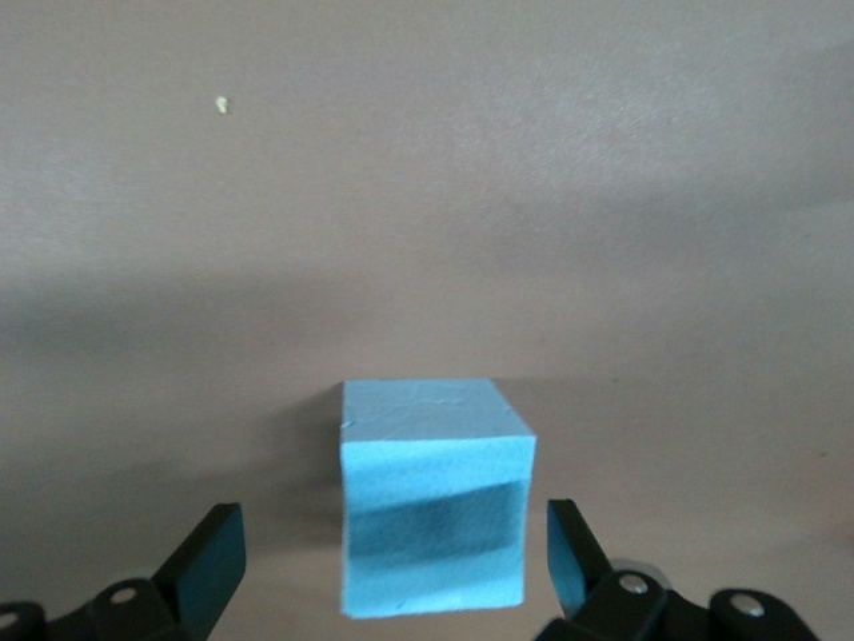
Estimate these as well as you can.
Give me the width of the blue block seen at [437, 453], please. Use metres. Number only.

0.054

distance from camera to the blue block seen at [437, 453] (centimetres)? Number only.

14.9

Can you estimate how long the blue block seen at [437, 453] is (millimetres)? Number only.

80

